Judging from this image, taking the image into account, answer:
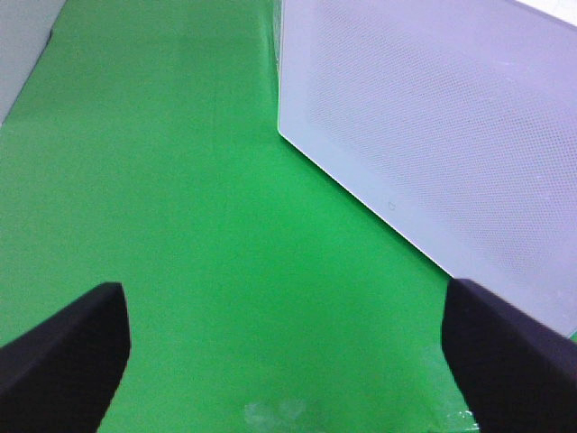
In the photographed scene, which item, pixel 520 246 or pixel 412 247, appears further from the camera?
pixel 412 247

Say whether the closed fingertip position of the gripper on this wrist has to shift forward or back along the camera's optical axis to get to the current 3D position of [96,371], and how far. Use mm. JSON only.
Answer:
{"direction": "back", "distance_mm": 19}

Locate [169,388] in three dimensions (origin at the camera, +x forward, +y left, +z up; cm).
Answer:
(35.0, 9.2, -14.9)

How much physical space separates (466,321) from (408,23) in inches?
10.35

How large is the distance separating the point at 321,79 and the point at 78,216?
27.8 centimetres

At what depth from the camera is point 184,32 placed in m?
0.685

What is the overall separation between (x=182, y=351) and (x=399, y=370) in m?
0.178

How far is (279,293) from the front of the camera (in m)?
0.405

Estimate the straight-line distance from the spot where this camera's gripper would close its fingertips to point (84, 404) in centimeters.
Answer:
5.1

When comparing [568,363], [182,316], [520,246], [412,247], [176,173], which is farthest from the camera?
[176,173]

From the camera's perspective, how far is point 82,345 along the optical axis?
0.095m

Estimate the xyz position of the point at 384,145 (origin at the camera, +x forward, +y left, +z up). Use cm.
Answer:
(39.9, -8.8, 4.6)

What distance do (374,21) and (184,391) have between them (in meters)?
0.320

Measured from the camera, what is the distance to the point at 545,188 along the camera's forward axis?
0.970 feet

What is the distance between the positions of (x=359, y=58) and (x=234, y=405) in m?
0.294

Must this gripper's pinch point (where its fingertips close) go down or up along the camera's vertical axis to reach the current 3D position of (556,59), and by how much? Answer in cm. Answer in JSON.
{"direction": "up", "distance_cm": 10.9}

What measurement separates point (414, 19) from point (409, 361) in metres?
0.265

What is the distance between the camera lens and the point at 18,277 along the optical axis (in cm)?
40.8

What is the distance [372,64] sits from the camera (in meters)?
0.363

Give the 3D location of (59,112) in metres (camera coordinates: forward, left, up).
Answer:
(0.557, 0.282, 0.105)

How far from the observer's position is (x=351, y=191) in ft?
1.562

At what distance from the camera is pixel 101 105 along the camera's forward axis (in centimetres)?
56.9

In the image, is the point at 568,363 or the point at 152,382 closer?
the point at 568,363

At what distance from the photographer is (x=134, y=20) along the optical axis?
0.704 meters

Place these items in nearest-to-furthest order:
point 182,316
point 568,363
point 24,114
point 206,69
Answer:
point 568,363 → point 182,316 → point 24,114 → point 206,69

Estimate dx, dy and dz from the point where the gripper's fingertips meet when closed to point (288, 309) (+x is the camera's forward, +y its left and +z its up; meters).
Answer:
(0.274, -0.001, -0.069)
